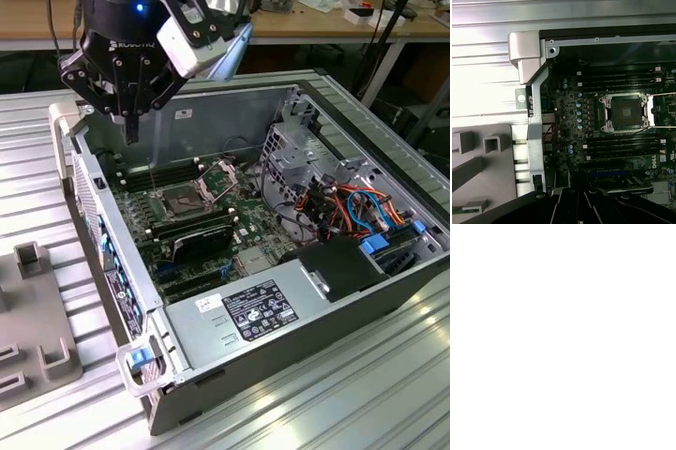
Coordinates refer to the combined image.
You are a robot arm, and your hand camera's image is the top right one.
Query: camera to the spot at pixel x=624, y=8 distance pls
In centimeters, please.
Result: approximately 36.7 cm
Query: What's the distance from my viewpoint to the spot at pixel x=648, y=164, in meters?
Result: approximately 0.356 m
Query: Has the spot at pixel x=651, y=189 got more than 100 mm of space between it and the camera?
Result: yes
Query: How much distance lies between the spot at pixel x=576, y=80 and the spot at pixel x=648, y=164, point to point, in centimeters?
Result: approximately 21.4 cm
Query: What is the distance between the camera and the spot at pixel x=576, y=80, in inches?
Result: approximately 13.8 in
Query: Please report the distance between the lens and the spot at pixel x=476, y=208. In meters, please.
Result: approximately 0.342 m
